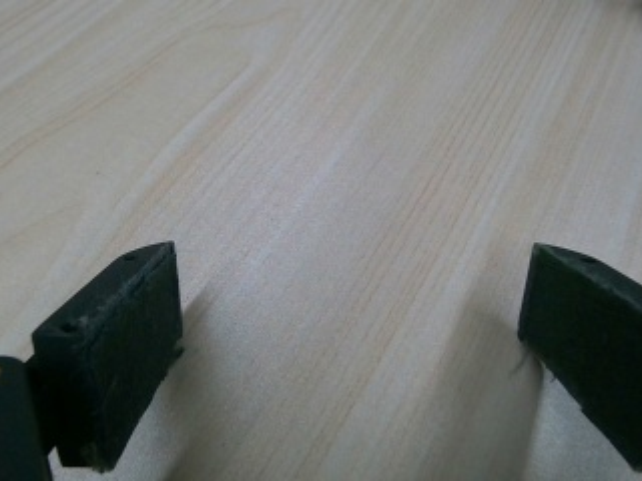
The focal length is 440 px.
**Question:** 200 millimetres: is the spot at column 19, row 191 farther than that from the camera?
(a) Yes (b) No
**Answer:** b

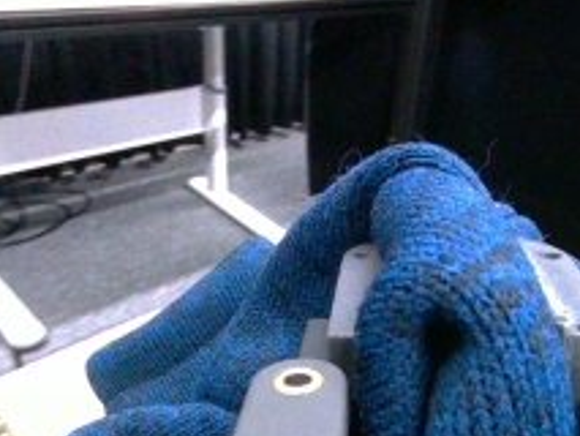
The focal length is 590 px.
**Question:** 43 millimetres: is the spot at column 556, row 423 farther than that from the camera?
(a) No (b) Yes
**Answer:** b

